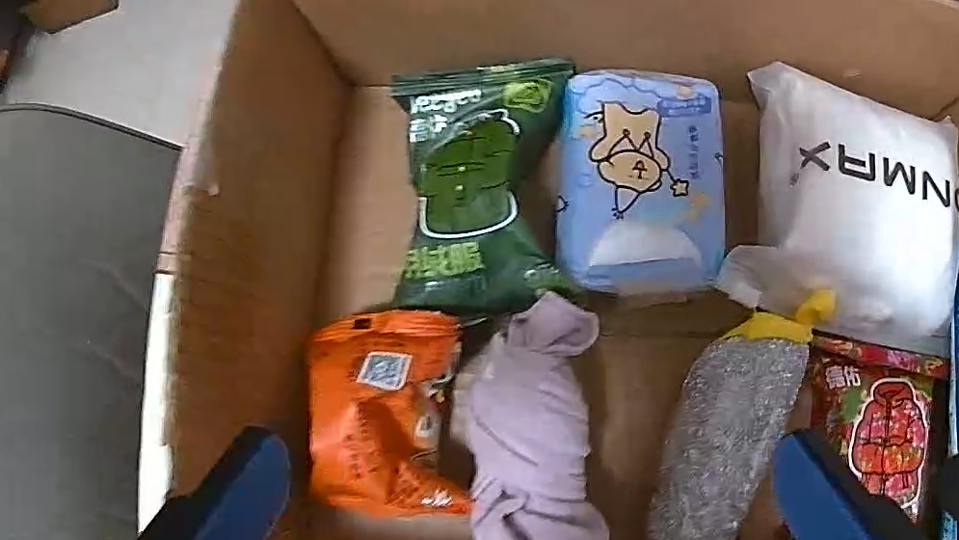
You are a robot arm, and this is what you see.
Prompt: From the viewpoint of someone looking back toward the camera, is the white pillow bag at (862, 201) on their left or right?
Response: left

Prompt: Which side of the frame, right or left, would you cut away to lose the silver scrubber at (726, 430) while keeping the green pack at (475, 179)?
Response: right

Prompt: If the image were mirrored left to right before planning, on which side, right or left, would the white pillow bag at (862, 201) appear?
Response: left

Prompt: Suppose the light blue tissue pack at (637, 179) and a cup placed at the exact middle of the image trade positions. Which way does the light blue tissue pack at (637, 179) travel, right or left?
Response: left

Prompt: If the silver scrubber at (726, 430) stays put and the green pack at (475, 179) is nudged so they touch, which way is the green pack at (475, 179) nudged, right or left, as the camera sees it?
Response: right

